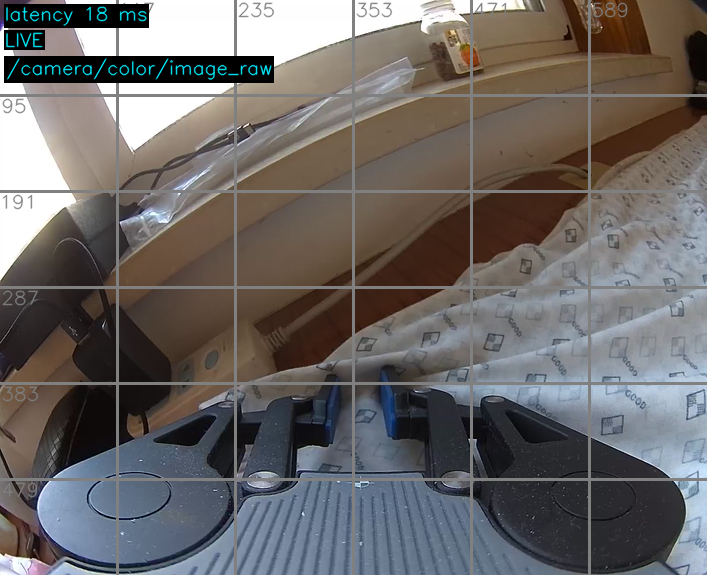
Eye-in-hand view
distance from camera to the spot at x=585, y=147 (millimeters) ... 299
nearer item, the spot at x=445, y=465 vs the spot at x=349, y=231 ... spot at x=445, y=465
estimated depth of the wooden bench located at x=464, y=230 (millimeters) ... 254
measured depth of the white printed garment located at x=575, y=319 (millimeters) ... 136
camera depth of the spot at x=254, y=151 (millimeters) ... 214
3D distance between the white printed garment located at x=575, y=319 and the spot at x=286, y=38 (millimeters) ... 362
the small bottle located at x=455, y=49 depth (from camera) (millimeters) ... 231
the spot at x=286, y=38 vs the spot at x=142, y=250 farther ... spot at x=286, y=38
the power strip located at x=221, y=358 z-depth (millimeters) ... 202
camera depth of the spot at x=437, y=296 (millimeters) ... 183
